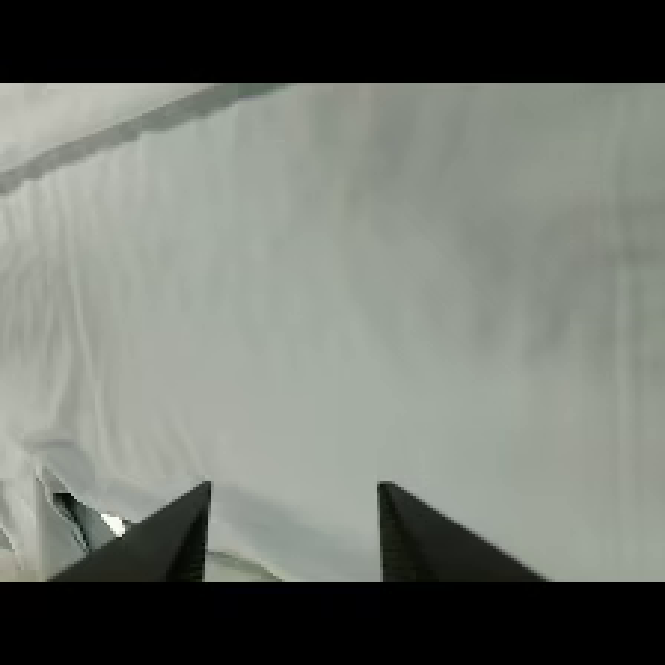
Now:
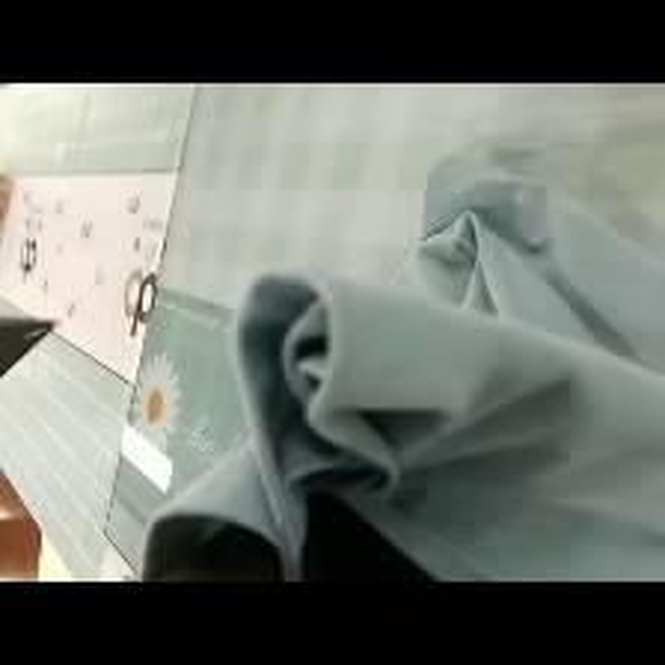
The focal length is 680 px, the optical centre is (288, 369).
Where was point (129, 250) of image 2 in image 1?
out of view
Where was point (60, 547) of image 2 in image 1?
out of view
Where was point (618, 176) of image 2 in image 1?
out of view
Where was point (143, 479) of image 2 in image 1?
out of view
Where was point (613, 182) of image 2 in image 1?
out of view
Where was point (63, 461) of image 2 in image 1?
out of view
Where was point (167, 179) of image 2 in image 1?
out of view
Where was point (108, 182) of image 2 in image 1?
out of view
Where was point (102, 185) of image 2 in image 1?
out of view
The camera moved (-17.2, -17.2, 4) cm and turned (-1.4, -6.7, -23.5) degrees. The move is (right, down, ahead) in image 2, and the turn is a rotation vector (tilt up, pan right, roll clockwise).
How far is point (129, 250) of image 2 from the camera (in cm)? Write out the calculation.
In image 1: out of view, so can't triangulate
Depth by eye ≈ 92.0 cm
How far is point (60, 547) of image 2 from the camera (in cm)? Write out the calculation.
In image 1: out of view, so can't triangulate
Depth by eye ≈ 101.2 cm
